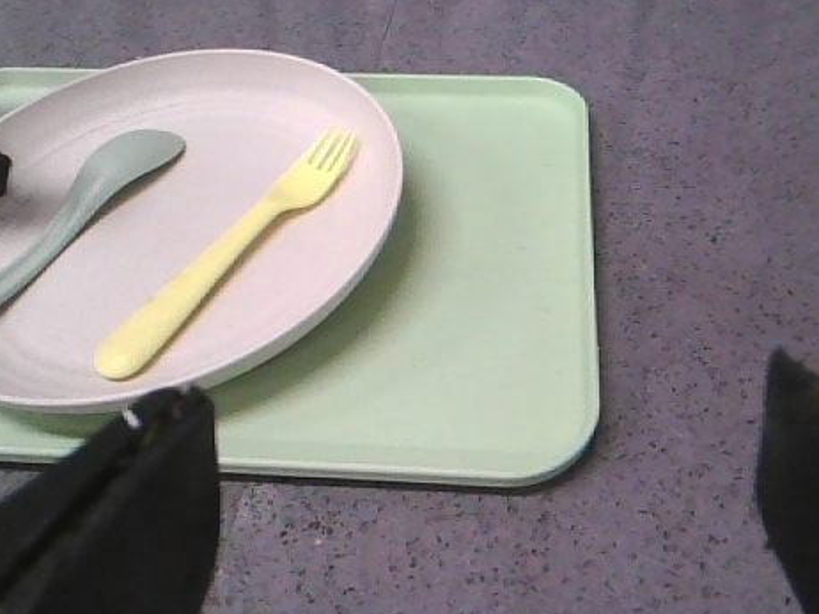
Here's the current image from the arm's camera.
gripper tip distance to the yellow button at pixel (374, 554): not in this picture
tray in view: yes
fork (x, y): (220, 258)
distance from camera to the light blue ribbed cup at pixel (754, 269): light blue ribbed cup not visible
